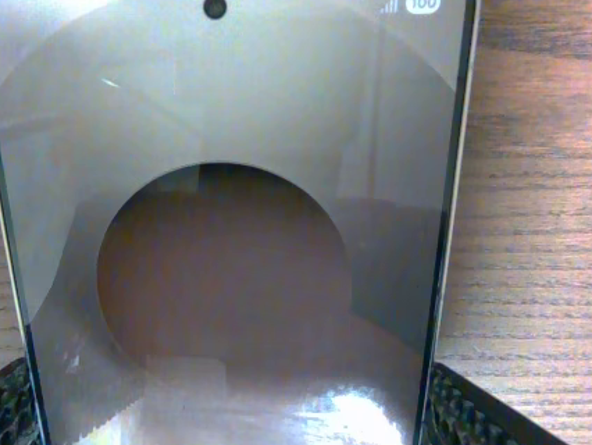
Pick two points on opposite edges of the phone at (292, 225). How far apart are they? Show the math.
Real span ≈ 8.4 cm
Edges: (3, 227), (452, 225)
Span in the image = √((452 − 3)² + (227 − 225)²) = 449 px
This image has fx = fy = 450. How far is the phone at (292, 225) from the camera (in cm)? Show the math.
Depth = focal length × real span / span in the image = 450 × 8.4 / 449 = 8.4 cm
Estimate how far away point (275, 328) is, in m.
0.089
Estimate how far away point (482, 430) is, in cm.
7.1
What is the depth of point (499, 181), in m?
0.084
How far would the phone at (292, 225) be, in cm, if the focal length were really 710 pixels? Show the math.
Depth = focal length × real span / span in the image = 710 × 8.4 / 449 = 13.3 cm
